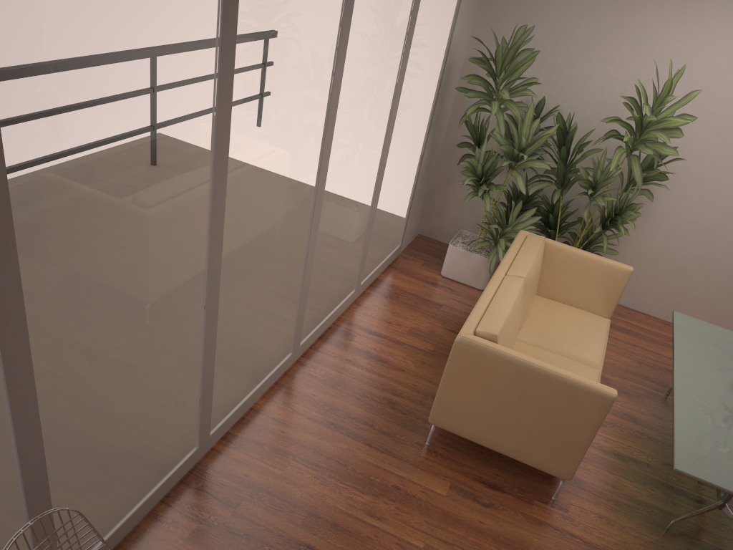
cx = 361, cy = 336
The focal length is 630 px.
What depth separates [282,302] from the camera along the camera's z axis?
3.63 meters

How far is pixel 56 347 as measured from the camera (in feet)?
6.59

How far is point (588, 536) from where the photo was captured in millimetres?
3438

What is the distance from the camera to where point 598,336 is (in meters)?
4.40

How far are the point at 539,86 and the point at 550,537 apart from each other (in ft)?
12.2

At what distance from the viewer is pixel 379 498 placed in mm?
3392

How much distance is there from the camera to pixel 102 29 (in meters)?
1.71

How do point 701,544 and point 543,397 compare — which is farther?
point 701,544

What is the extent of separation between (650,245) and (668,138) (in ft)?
4.66

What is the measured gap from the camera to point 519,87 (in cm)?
469

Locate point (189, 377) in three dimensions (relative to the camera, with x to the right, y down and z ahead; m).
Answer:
(-0.80, 0.19, 2.91)

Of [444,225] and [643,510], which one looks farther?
[444,225]

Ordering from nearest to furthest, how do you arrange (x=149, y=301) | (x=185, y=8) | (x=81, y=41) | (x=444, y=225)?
(x=81, y=41) → (x=185, y=8) → (x=149, y=301) → (x=444, y=225)

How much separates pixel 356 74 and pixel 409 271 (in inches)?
94.7

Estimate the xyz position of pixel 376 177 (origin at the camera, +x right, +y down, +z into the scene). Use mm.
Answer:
(99, -1098, 4363)

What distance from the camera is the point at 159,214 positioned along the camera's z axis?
2.24m

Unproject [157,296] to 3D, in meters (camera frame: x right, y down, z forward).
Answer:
(-0.79, -0.15, 2.43)

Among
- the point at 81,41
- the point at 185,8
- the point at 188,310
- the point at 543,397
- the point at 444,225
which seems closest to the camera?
the point at 81,41

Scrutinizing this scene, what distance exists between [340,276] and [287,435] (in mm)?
1307

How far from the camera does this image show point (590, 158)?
537cm

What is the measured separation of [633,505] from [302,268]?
2386 millimetres

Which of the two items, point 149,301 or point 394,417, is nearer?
point 149,301

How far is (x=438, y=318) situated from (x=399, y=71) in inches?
74.5
